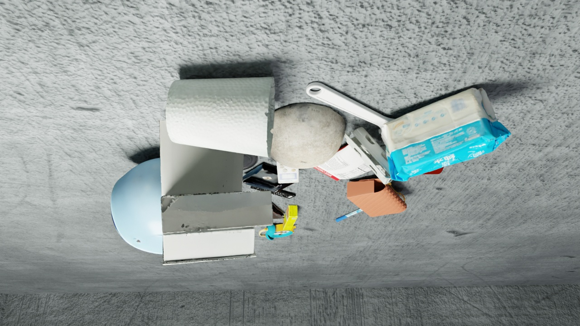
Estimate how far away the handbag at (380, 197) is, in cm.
113.8
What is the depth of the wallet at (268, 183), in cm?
105.5
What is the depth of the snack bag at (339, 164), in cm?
96.5
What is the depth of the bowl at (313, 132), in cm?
83.1
